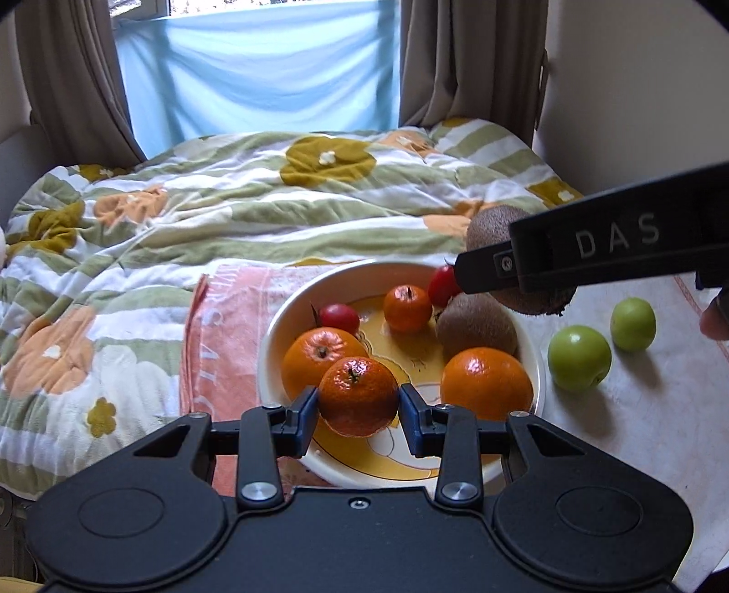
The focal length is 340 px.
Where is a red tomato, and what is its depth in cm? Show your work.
Pixel: (337, 315)
Opposite edges: (318, 310), (359, 322)
Span in pixels = √((359 − 318)² + (322 − 310)²) = 43 px
True span ≈ 3.2 cm
Distance from the camera = focal length × true span / span in pixels = 340 × 3.2 / 43 = 25.3 cm
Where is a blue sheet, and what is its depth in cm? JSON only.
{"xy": [305, 66], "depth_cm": 109.2}
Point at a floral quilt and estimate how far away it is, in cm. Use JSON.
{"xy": [110, 252], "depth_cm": 66.7}
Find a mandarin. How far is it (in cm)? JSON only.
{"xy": [487, 382], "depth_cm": 18.5}
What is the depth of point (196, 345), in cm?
25.4
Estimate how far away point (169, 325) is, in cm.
54.2
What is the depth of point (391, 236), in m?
0.659
